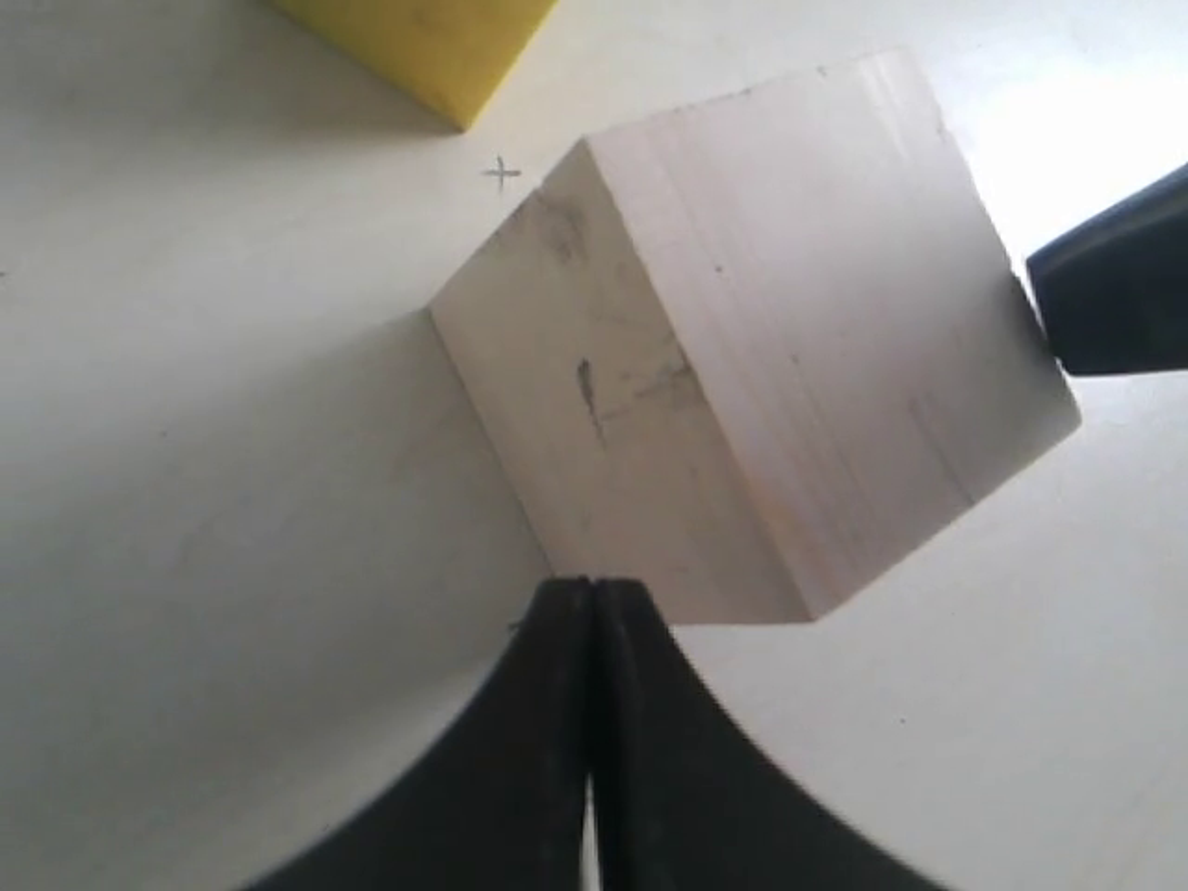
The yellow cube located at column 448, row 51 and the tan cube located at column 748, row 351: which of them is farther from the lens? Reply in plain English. Depth comparison of the yellow cube located at column 448, row 51 and the tan cube located at column 748, row 351: the farther is the yellow cube.
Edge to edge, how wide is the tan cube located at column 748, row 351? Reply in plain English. Side to side, the width of the tan cube located at column 748, row 351 is about 7.0 centimetres.
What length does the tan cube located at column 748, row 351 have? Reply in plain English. From one end to the other, the tan cube located at column 748, row 351 is roughly 10.3 centimetres.
